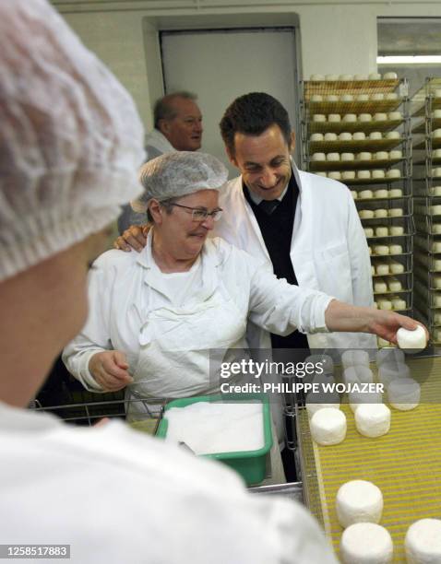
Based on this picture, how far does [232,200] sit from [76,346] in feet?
3.05

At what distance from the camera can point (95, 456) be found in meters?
0.27

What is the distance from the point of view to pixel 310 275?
5.58 feet

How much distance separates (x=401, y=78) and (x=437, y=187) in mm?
885

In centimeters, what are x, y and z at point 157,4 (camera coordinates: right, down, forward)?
(-45, -198, 286)

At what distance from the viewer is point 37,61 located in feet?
0.87

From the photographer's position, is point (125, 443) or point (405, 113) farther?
point (405, 113)

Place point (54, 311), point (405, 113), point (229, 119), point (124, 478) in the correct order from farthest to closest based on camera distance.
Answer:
1. point (405, 113)
2. point (229, 119)
3. point (54, 311)
4. point (124, 478)

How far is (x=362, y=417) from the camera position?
3.19ft

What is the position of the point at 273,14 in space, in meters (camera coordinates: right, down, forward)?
(0.39, -1.95, 2.91)

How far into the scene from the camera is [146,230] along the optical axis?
1.50m

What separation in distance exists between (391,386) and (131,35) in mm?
2964

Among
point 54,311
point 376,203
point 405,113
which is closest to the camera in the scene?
point 54,311

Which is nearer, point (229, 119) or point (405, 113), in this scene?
point (229, 119)

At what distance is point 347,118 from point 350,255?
4.36 ft

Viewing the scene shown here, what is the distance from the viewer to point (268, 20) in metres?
3.03

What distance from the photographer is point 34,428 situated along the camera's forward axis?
0.91 ft

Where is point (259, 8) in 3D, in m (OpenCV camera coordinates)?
(0.28, -1.97, 2.89)

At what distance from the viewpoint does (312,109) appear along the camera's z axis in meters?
2.72

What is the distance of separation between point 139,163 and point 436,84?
3.00 m

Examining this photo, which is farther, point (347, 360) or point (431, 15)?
point (431, 15)

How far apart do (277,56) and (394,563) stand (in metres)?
3.39

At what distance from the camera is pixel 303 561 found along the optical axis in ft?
0.97
